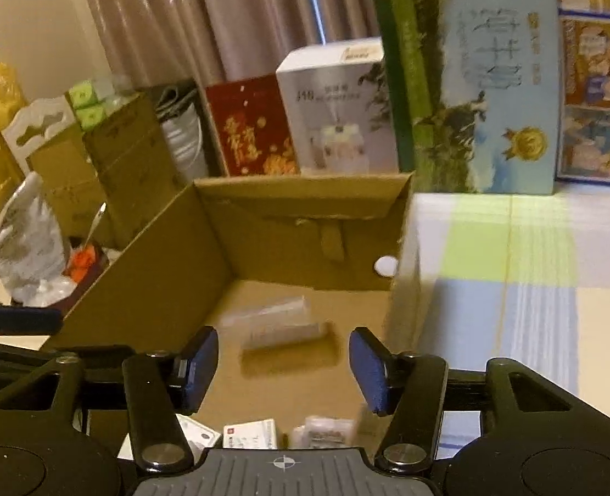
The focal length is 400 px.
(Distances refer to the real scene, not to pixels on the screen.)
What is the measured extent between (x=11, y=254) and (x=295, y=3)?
1215mm

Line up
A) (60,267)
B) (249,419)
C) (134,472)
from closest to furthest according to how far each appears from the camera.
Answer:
1. (134,472)
2. (249,419)
3. (60,267)

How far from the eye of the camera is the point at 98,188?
1026mm

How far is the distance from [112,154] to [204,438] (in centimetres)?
101.5

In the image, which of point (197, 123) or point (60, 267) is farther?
point (197, 123)

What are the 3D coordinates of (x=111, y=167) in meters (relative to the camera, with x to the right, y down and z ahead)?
(-0.550, -0.229, 1.063)

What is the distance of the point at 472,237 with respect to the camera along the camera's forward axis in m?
0.434

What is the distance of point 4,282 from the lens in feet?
2.918

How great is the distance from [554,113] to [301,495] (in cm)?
48.3

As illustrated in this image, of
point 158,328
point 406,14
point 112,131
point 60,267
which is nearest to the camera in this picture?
point 158,328

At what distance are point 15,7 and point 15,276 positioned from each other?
120.1 cm

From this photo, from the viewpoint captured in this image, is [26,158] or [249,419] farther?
[26,158]

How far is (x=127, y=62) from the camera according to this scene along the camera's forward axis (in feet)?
5.359

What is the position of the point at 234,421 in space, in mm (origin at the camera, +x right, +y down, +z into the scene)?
(-57, 144, 316)

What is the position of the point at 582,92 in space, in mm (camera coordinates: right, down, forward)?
(339, -184, 387)

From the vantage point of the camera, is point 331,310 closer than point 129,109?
Yes

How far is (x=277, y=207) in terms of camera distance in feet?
1.210

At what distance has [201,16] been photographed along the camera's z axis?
4.396 ft

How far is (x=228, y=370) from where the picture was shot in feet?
1.180

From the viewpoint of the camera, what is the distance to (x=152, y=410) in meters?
0.069

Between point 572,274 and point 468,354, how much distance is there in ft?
0.491

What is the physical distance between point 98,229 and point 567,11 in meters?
1.184

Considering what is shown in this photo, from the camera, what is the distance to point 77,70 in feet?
5.117
